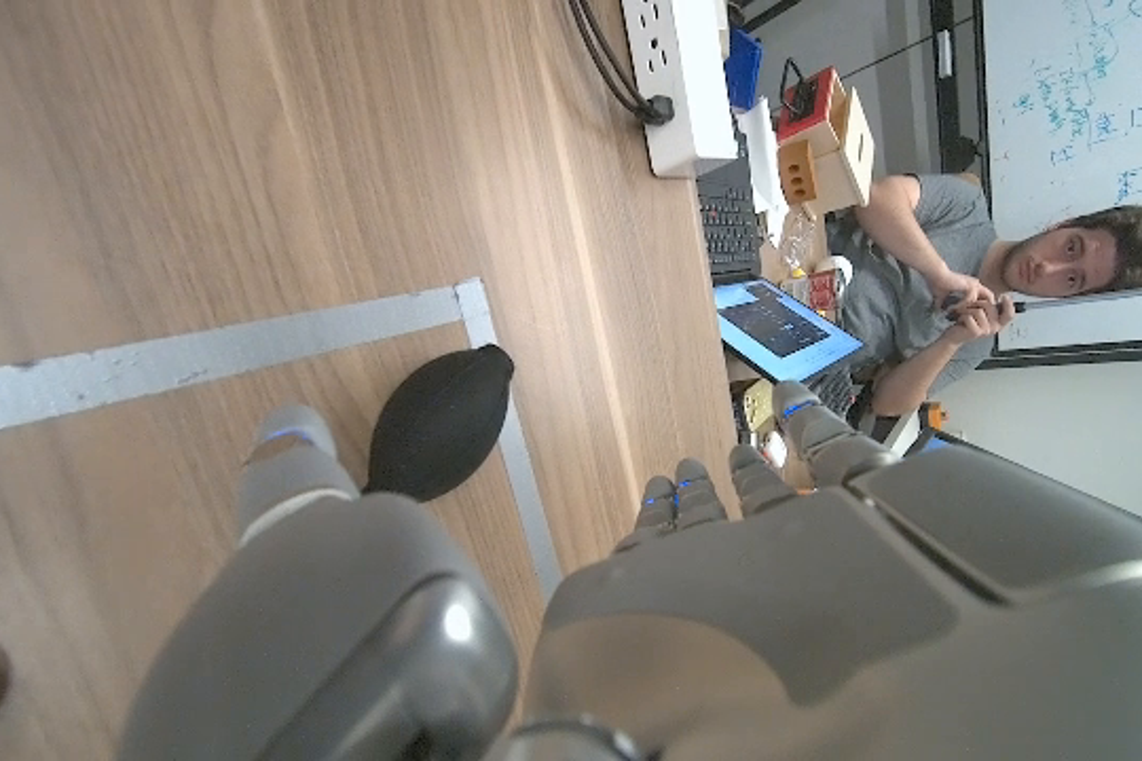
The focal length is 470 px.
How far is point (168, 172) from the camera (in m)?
0.184
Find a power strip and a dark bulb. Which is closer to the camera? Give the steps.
Power strip: at (682, 77), depth ≈ 35.8 cm
Dark bulb: at (438, 419), depth ≈ 21.3 cm
Compare the depths: 21.3 < 35.8
Answer: dark bulb
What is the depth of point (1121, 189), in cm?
124.2
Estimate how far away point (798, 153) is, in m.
0.839
